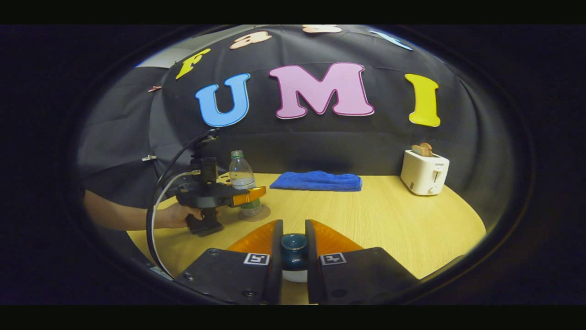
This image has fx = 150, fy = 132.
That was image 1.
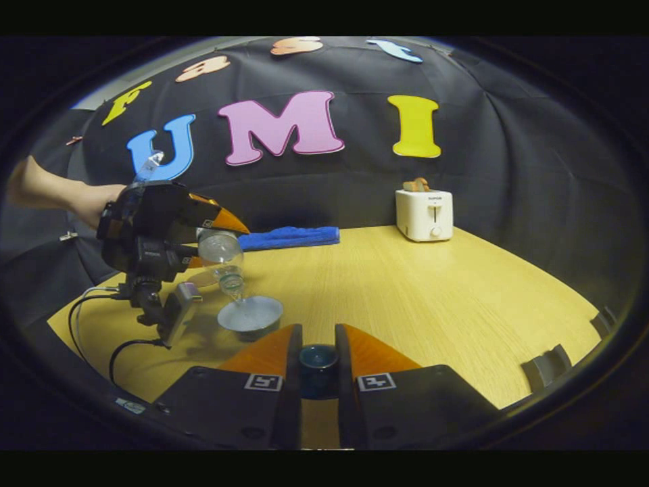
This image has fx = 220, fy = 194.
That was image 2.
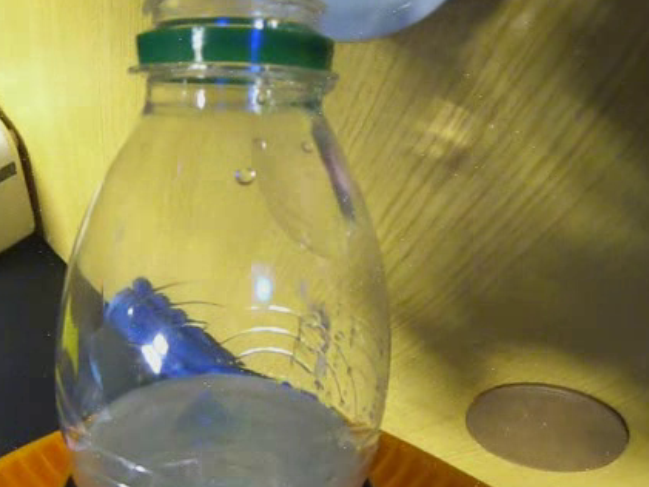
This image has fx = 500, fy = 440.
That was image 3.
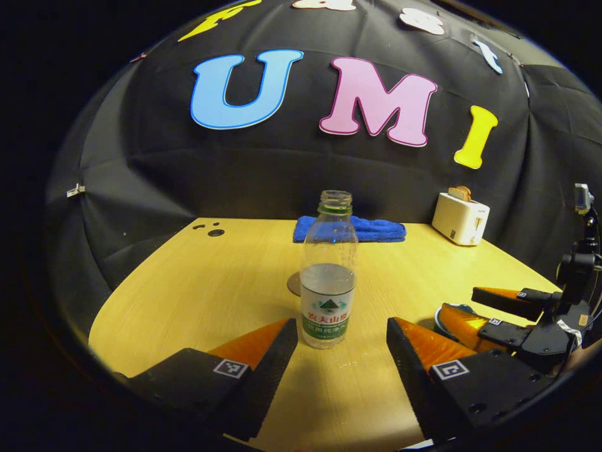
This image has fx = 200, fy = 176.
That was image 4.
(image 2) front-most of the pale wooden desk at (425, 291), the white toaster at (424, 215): the pale wooden desk
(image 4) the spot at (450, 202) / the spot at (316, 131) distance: 53.6 centimeters
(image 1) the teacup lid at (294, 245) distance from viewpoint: 9.6 centimeters
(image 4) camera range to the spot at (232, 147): 52.9 centimeters
